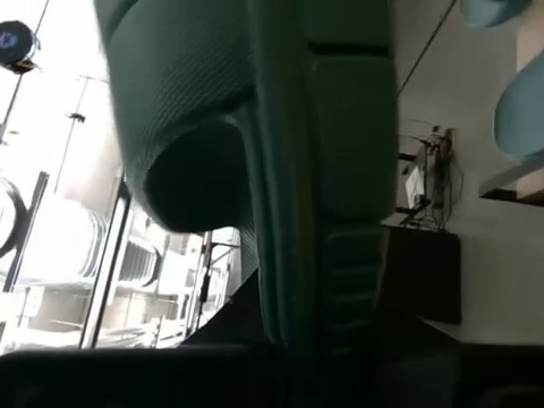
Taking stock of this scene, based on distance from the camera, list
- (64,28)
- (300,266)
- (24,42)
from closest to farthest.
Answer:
(300,266) → (24,42) → (64,28)

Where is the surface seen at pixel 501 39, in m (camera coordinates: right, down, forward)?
(1.458, -1.048, 2.351)

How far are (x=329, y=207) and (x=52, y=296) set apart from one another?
3498 millimetres

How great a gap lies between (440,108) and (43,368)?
3583 millimetres

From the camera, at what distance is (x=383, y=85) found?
6.4 centimetres

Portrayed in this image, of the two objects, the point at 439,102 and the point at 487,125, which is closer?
the point at 487,125

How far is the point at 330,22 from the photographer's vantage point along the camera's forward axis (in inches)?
2.44

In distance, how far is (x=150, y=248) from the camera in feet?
13.453

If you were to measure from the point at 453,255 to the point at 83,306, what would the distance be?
2978 mm

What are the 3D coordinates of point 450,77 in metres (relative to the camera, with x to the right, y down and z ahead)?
(1.478, -1.046, 3.063)

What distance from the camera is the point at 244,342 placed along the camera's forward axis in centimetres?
5.9

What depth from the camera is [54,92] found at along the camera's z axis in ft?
9.418

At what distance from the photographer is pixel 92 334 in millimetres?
2436

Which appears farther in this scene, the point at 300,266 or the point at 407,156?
the point at 407,156

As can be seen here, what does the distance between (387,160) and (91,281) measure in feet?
10.985

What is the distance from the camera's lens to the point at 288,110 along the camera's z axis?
0.203ft

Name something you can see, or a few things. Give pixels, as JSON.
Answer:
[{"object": "strap", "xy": [181, 125]}]

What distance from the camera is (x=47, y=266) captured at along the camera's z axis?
2382 millimetres
